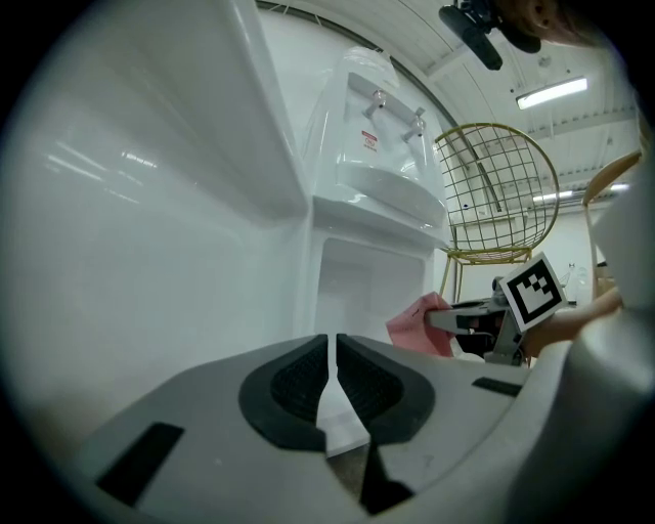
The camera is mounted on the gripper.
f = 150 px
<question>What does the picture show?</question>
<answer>A fisheye view from a gripper beside glossy white surfaces, with another gripper holding a pink cloth near a gold wire frame in a bright room.</answer>
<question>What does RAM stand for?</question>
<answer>Random access memory</answer>
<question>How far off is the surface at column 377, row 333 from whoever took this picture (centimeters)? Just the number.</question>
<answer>38.5</answer>
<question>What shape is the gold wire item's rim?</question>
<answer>Round</answer>
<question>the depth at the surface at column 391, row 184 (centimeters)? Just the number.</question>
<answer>17.6</answer>
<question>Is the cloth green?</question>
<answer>No, the cloth is pink.</answer>
